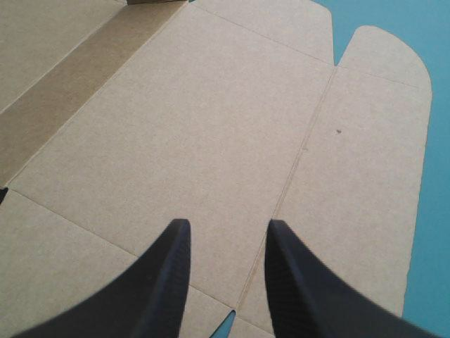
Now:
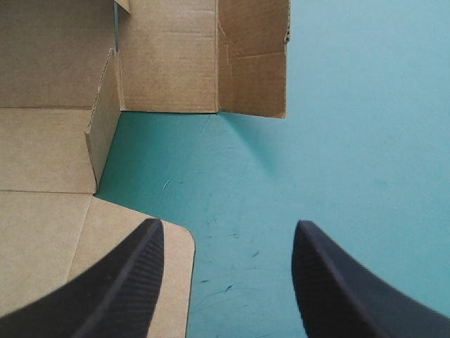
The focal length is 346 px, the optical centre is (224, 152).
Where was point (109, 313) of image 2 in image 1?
on the gripper
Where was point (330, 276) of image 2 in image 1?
on the gripper
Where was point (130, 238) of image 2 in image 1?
on the gripper
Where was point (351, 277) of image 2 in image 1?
on the gripper
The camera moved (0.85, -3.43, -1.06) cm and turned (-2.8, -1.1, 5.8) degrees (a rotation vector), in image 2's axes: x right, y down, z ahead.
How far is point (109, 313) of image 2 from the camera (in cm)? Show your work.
In image 1: it moves with the camera, so can't triangulate
Estimated depth ≈ 7.0 cm
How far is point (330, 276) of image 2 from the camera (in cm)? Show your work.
In image 1: it moves with the camera, so can't triangulate
Estimated depth ≈ 8.6 cm
